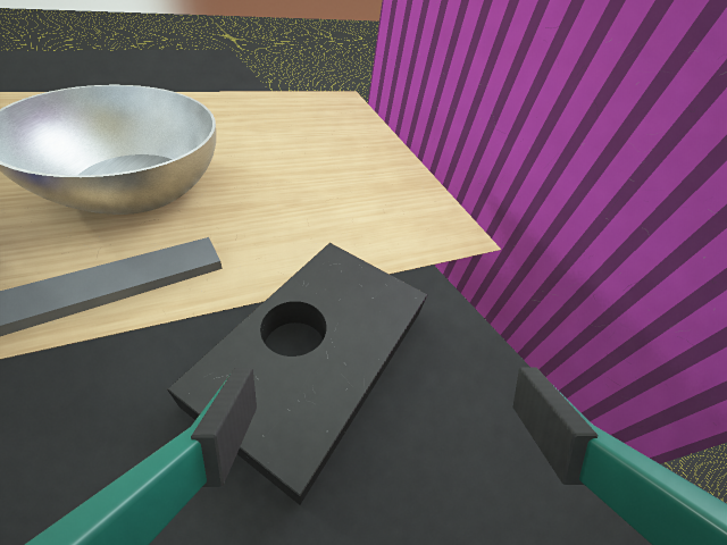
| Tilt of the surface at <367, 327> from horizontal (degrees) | 0 |
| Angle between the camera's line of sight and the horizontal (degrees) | 47 |
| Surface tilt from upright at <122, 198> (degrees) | 23 |
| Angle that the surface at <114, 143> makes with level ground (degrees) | 46 |
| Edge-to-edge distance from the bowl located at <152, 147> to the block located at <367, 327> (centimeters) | 12.0 |
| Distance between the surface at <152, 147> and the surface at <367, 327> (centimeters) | 29.4 |
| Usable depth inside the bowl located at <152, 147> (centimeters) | 5.2 |
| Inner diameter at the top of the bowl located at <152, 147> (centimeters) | 15.0 |
